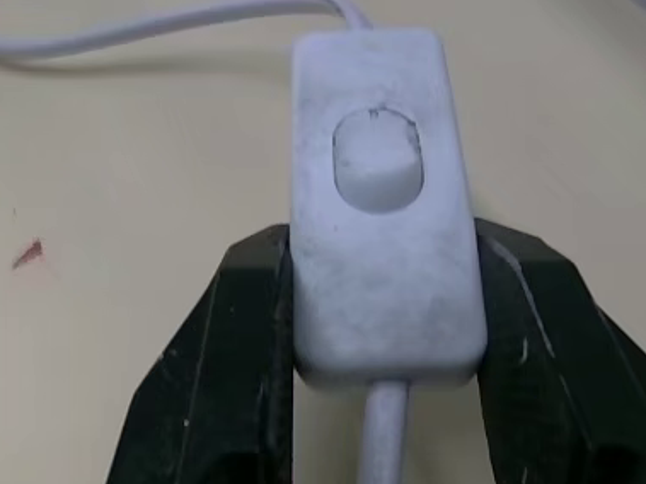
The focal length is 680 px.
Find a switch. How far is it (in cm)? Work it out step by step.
Pixel: (380, 198)
Edges: (333, 163), (419, 155)
Size in the image = √((419 - 333)² + (163 - 155)²) = 86 px
Actual size ≈ 1.1 cm
Distance = focal length × actual size / size in the image = 680 × 1.1 / 86 = 8.7 cm
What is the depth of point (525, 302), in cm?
7.2
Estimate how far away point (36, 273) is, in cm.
13.8
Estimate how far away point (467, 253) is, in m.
0.083
